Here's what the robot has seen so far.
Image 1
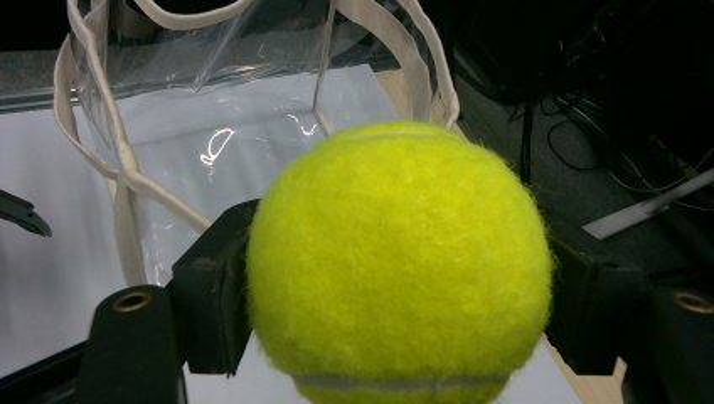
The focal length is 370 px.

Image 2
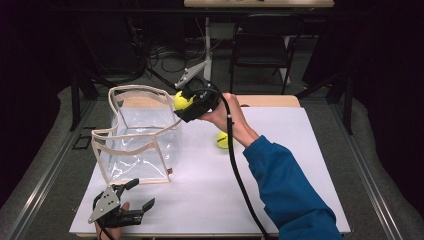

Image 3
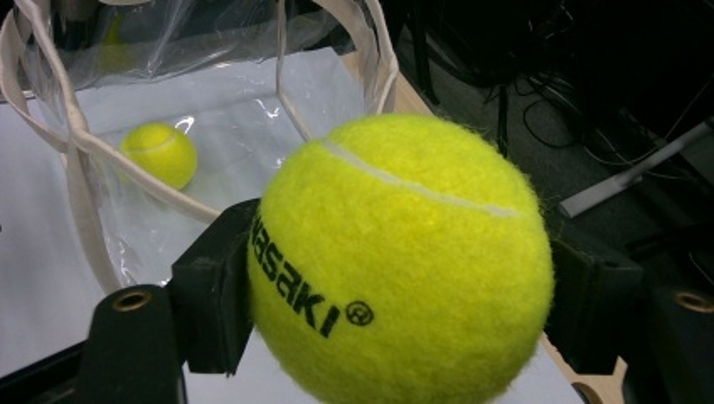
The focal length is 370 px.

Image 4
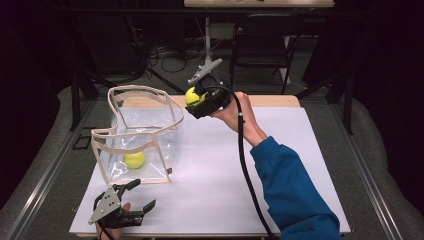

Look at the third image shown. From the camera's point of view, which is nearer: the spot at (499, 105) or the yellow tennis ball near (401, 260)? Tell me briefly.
The yellow tennis ball near (401, 260) is nearer.
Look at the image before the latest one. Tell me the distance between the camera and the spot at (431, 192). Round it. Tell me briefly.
Estimated at 6 cm.
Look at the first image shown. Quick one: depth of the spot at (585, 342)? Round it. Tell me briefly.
7 cm from the camera.
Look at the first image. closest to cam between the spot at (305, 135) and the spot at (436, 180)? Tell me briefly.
The nearer one is the spot at (436, 180).
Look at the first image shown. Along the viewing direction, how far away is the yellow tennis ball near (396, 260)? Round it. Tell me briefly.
Depth: 6 cm.
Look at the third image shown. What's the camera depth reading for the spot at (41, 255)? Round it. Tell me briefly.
I'd say 32 cm.
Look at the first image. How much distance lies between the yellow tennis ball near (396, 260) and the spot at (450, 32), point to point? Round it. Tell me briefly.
Roughly 145 cm in a straight line.
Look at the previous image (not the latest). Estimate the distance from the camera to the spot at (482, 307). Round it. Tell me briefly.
6 cm or so.
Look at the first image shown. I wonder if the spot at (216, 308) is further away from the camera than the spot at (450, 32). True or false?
false
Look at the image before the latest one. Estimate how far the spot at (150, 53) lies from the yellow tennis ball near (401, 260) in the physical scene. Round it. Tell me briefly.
It's about 34 cm.
